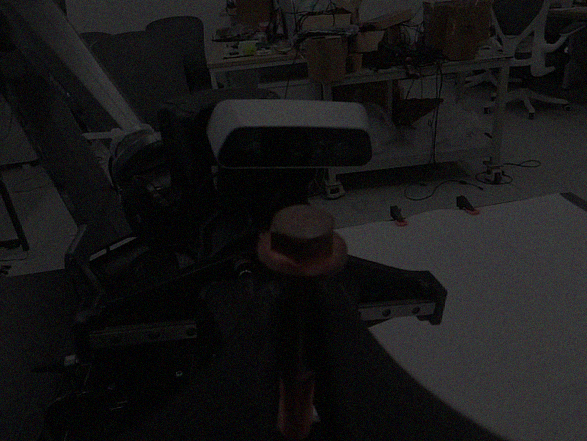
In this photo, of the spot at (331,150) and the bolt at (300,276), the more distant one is the spot at (331,150).
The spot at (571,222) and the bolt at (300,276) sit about 757 millimetres from each other.
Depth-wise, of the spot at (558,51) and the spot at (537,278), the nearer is the spot at (537,278).
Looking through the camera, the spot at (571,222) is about 716 millimetres away.
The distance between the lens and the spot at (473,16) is 2162 millimetres.
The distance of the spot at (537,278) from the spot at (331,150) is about 525 millimetres.
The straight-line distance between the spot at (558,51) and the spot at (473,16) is 1607 millimetres.
